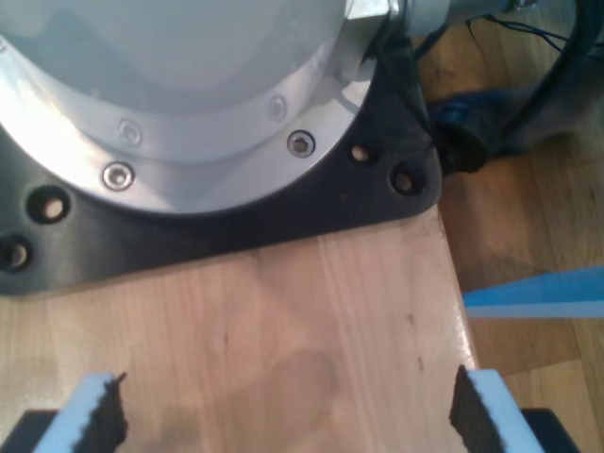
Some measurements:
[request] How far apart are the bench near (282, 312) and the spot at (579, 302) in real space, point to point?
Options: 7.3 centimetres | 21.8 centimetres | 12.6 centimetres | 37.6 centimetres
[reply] 37.6 centimetres
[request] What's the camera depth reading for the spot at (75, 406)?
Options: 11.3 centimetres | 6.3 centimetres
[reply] 11.3 centimetres
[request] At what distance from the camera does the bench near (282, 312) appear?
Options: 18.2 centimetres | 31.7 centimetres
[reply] 18.2 centimetres
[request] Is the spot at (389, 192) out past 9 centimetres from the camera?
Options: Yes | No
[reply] Yes
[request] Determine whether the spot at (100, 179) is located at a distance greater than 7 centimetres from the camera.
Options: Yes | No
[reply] Yes
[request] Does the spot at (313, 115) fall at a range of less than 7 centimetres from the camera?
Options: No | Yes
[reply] No
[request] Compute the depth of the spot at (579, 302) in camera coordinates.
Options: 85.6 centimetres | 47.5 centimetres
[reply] 47.5 centimetres
